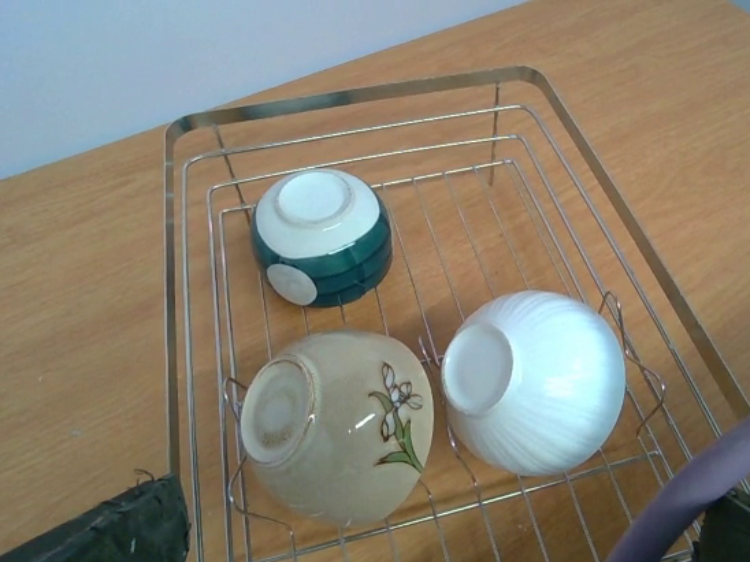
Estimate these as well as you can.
Which way do you shift the gripper sideways to widen the gap between it and the teal-banded bowl at column 320, row 233?
[1] left
[2] right
Answer: 2
Quick check: is the plain white bowl at column 534, row 372 within 49cm of the fingertips on the gripper, as the crow flies?
[1] No
[2] Yes
Answer: 2
On the screen, which way vertically is the teal-banded bowl at column 320, row 233 from the plain white bowl at column 534, row 372? Up or down?
[1] up
[2] down
Answer: 1
